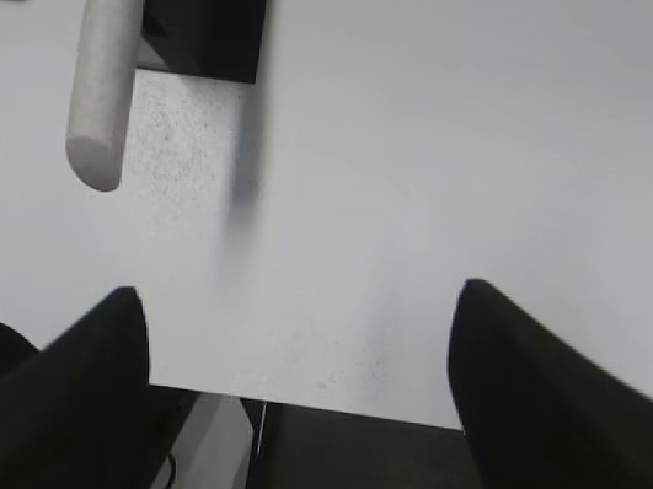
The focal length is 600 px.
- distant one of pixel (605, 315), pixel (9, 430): Pixel (605, 315)
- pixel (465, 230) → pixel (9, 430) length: 12.5 inches
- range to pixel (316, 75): 14.2 inches
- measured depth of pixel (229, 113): 14.2 inches
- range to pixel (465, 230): 14.4 inches
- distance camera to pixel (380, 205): 14.3 inches
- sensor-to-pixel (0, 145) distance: 14.0 inches
